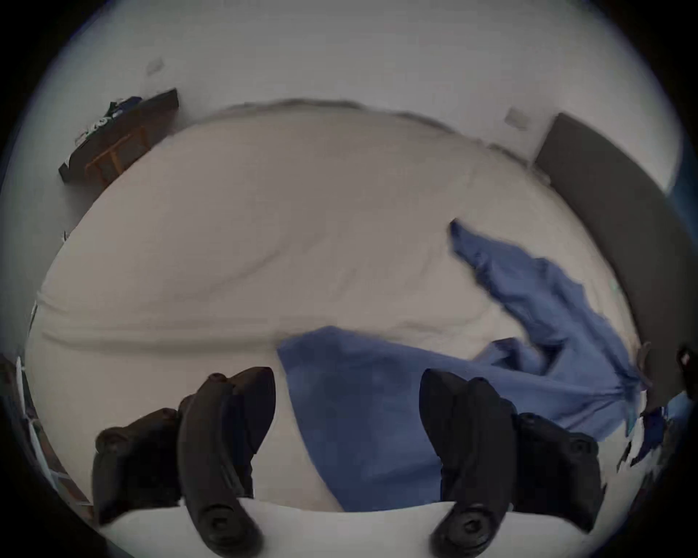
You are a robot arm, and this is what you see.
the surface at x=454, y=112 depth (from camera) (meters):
0.75
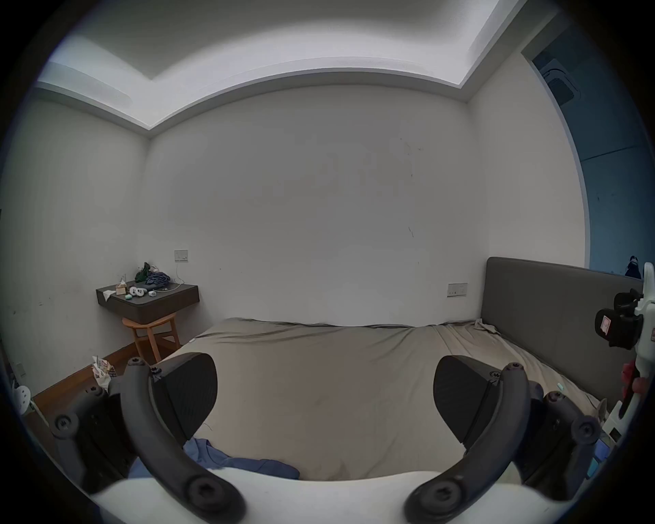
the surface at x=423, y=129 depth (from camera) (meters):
1.10
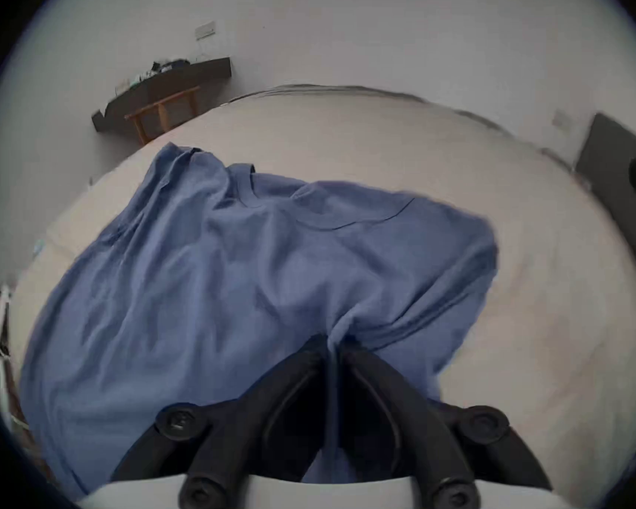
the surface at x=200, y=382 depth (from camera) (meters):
0.10
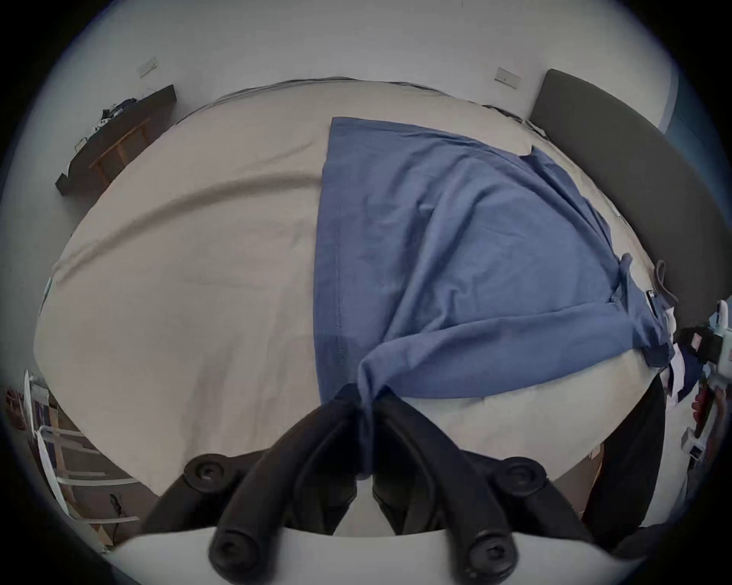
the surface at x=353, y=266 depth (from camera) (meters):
0.18
